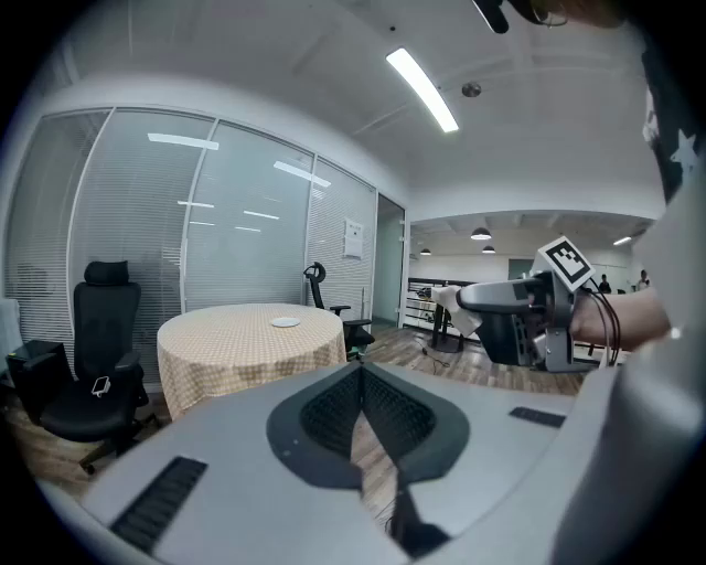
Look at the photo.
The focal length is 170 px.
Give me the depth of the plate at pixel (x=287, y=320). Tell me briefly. Maybe 0.86 m.
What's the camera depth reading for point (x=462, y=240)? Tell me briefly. I'd say 4.36 m.
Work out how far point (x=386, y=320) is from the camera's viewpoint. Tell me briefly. Somewhere near 3.25 m.
